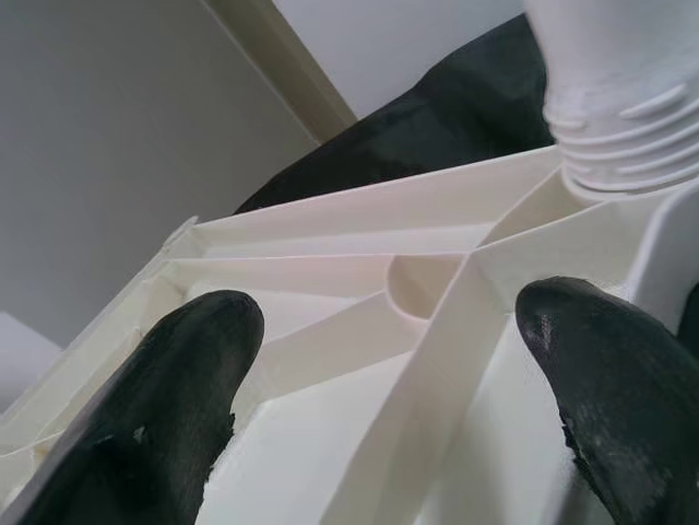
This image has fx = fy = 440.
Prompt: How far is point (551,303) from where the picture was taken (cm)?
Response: It's 8.8 centimeters away.

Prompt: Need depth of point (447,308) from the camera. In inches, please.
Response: Approximately 5.8 inches.

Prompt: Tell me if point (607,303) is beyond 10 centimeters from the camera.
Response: No

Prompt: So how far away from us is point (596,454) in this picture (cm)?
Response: Approximately 7.1 centimeters.

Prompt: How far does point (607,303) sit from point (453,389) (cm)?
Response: They're about 7.4 centimeters apart.

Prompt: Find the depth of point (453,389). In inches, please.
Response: I'd say 5.6 inches.

